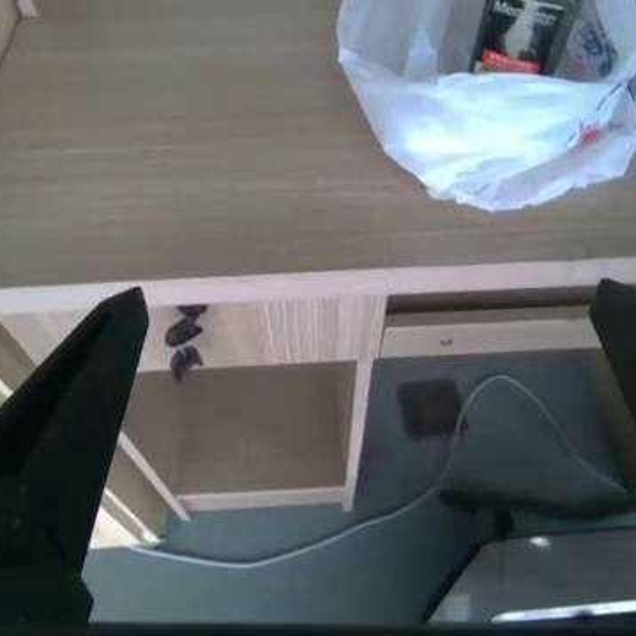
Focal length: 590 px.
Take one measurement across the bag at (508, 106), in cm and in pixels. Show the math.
Actual span ≈ 20.1 cm
Endpoints: (363, 106), (635, 106)
Apparent span = 635 - 363 = 272 px
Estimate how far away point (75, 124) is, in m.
0.46
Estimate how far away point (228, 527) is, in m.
0.98
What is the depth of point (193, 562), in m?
0.95
